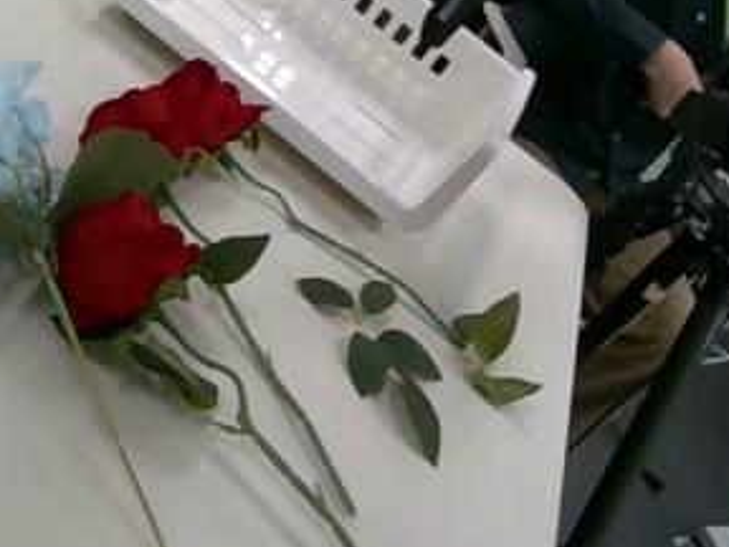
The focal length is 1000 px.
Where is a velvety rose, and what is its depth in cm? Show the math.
Location: (107, 264)
Edge pixels: (66, 303), (161, 216)
Span in pixels = √((161 − 66)² + (303 − 216)²) = 129 px
True span ≈ 7.0 cm
Distance from the camera = focal length × true span ÷ span in pixels = 1000 × 7.0 ÷ 129 = 54.3 cm
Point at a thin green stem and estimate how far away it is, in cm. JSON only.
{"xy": [259, 355], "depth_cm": 63.7}
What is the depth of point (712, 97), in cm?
113.9
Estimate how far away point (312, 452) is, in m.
0.598
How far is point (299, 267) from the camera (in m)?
0.740
